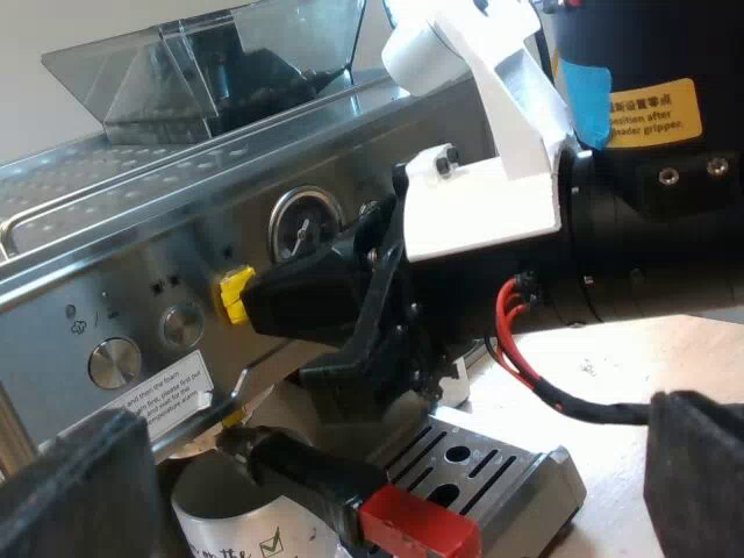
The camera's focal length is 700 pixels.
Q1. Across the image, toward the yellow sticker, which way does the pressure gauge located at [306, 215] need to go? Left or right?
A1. Right

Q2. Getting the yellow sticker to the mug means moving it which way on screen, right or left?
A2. Left

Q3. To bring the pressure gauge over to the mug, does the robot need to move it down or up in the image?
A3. Down

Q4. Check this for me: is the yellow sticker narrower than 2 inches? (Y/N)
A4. Y

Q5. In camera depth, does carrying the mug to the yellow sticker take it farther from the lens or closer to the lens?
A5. Closer

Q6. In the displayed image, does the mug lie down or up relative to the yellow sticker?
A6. Down

